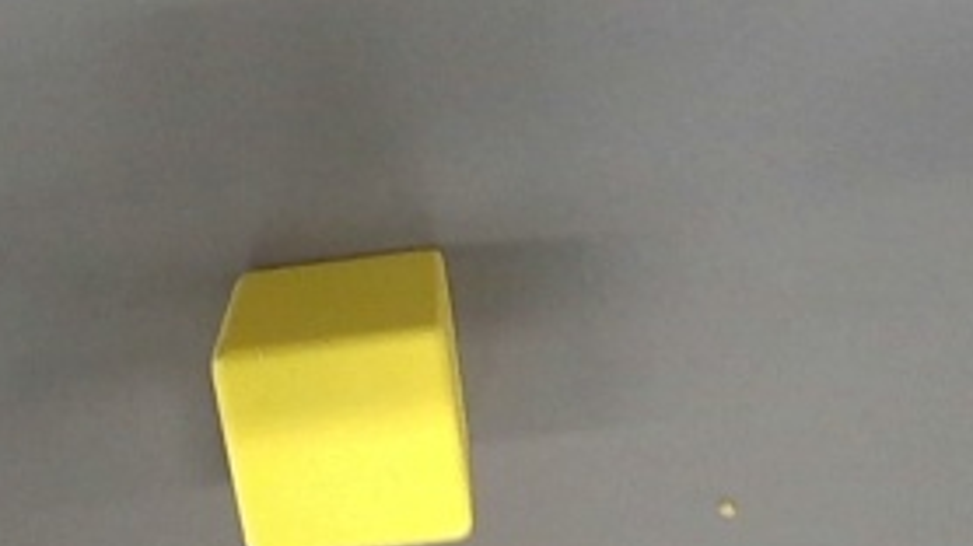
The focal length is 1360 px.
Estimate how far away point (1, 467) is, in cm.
34.4
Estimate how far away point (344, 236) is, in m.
0.323
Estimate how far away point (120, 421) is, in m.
0.339
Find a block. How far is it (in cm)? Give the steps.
Location: (348, 400)
Edge pixels: (220, 423), (459, 392)
Size in the image = √((459 − 220)² + (423 − 392)²) = 241 px
Physical size ≈ 5.1 cm
Depth = focal length × physical size ÷ size in the image = 1360 × 5.1 ÷ 241 = 28.8 cm
